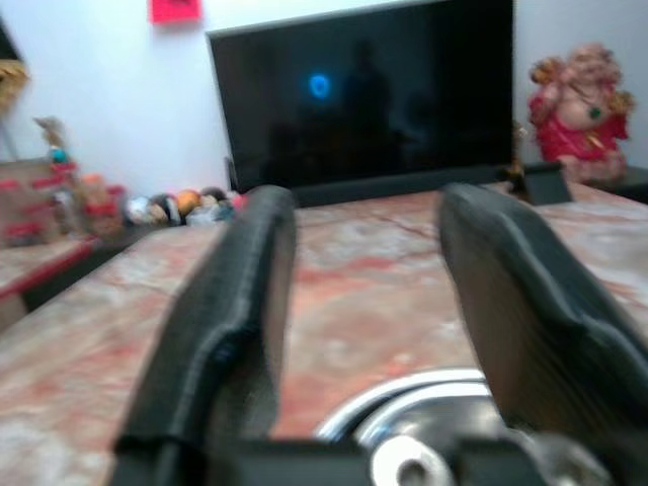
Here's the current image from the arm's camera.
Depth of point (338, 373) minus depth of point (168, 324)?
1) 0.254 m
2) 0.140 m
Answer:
1) 0.254 m
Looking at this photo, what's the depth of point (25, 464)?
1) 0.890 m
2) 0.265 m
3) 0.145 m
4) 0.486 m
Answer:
2) 0.265 m
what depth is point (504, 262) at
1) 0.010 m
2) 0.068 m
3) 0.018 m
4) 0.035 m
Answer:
2) 0.068 m
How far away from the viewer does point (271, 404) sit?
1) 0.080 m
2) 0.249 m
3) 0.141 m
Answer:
1) 0.080 m
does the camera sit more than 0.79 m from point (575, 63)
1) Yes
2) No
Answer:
1) Yes
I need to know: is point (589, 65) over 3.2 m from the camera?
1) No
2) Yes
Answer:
1) No
